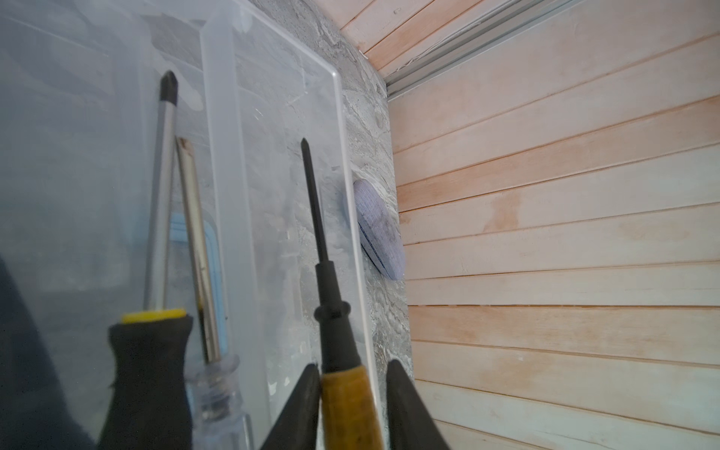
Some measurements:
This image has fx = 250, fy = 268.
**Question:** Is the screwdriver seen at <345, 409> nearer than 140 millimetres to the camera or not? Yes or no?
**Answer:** yes

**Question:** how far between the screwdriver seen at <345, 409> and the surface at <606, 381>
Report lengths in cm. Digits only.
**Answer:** 48.4

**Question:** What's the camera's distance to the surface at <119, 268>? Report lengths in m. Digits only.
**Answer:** 0.153

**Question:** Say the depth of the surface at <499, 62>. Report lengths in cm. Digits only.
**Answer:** 45.5

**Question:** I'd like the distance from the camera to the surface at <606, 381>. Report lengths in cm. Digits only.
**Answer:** 36.1

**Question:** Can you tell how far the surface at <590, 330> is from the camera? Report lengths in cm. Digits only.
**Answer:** 37.3

